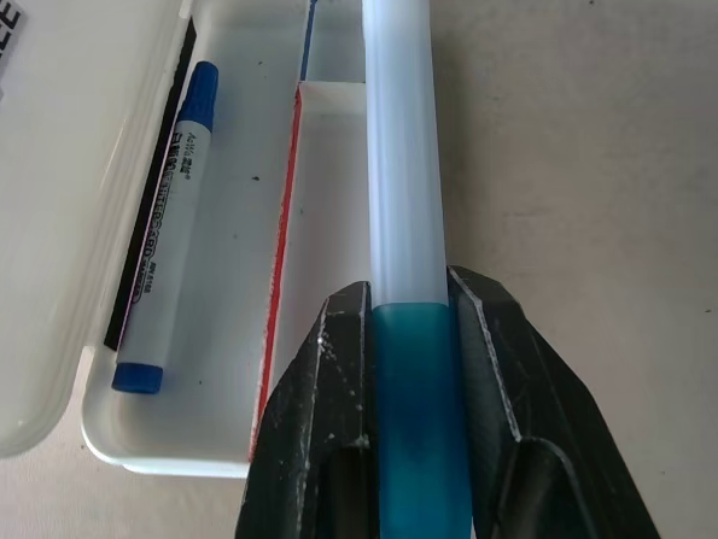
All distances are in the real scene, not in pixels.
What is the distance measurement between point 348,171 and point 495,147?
0.192ft

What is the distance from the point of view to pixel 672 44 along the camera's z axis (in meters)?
0.20

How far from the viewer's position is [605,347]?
15.0cm

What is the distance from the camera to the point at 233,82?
19.0 cm

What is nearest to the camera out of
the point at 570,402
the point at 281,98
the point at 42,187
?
the point at 570,402

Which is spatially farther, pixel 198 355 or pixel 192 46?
pixel 192 46

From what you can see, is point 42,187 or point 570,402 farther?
point 42,187

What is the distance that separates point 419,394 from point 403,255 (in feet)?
0.09

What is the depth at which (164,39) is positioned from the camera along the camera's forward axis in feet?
0.58

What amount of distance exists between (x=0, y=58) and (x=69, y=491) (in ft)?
0.39

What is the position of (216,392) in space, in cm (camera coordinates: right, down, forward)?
(-4.2, 3.6, 14.1)

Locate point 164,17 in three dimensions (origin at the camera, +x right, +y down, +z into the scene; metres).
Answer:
(-0.073, -0.095, 0.178)

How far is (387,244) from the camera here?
0.09 m

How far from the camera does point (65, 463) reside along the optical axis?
0.13 meters

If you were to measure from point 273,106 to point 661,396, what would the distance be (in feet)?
0.55

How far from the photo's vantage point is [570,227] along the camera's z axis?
168 mm

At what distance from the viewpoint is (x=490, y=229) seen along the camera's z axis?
168 millimetres

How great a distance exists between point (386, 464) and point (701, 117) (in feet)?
0.64

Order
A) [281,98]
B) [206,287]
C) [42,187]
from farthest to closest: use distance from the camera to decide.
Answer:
[281,98]
[206,287]
[42,187]

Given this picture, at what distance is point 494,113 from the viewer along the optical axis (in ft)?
0.62

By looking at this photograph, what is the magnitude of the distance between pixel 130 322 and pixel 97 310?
0.40 inches

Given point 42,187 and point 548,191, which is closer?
point 42,187

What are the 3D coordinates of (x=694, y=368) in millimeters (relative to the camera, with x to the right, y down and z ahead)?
(106, 31, 147)
